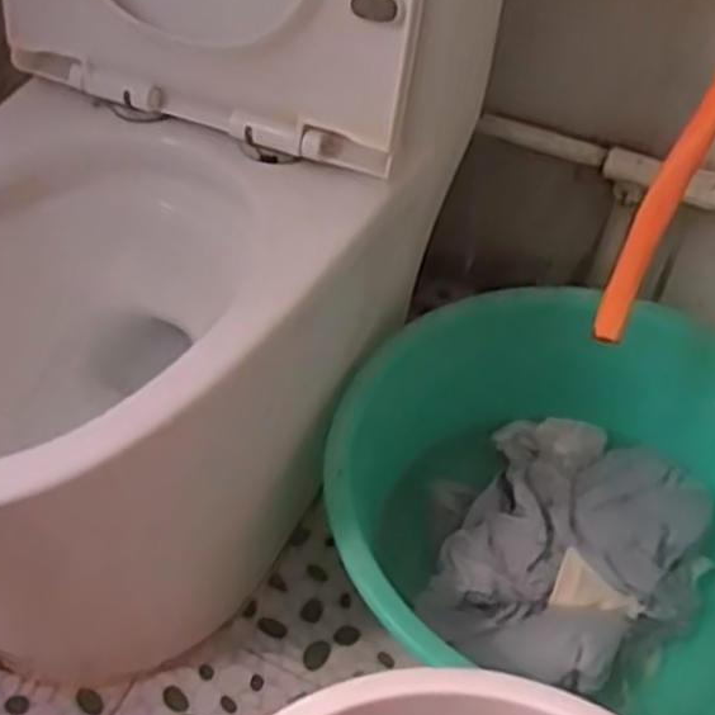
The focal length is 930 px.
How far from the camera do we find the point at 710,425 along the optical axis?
92.5 cm

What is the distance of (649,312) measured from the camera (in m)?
0.948

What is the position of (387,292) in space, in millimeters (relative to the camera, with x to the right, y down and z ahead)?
(27, -62, 893)

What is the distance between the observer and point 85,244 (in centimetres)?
82.6

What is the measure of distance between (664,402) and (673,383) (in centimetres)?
2.3

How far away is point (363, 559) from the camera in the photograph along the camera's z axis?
2.467 ft

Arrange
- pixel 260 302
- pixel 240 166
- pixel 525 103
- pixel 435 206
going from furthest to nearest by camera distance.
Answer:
pixel 525 103 > pixel 435 206 > pixel 240 166 > pixel 260 302

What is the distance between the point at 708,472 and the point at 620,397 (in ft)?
0.363

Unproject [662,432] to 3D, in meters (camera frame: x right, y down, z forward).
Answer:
(0.304, 0.076, 0.965)

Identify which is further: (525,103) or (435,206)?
(525,103)

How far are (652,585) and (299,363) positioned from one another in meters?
0.380

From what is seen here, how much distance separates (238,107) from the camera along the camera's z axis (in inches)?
29.73

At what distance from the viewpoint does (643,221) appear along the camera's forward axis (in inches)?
31.62

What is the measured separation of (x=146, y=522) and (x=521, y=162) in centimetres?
59.4

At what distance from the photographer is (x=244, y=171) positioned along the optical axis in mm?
777

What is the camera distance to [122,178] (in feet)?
2.759

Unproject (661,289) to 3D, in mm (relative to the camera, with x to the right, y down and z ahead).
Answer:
(336, -75, 1074)

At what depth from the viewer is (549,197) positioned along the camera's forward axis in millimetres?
1072

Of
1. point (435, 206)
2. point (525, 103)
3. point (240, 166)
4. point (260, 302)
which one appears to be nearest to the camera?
point (260, 302)

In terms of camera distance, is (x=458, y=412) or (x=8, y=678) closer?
(x=8, y=678)

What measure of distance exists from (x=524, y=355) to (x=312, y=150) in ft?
1.149

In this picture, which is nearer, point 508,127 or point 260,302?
point 260,302

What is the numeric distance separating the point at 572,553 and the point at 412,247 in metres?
0.322
